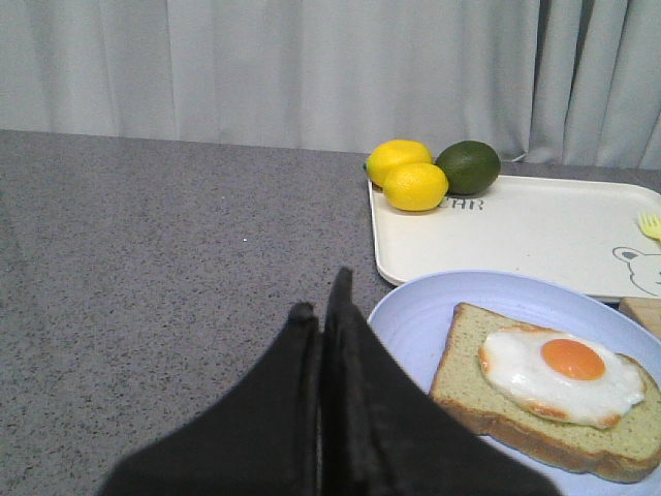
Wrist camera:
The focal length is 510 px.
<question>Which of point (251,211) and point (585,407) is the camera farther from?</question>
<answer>Point (251,211).</answer>
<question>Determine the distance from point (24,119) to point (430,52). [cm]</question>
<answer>Approximately 59.5cm.</answer>
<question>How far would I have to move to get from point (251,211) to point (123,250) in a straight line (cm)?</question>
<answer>Approximately 14.7cm.</answer>
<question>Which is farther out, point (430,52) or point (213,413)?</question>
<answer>Point (430,52).</answer>
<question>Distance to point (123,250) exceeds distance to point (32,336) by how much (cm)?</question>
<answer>Approximately 11.2cm.</answer>
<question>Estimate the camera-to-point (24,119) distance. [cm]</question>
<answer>Approximately 75.1cm.</answer>
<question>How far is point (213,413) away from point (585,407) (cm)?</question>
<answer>Approximately 30.7cm.</answer>
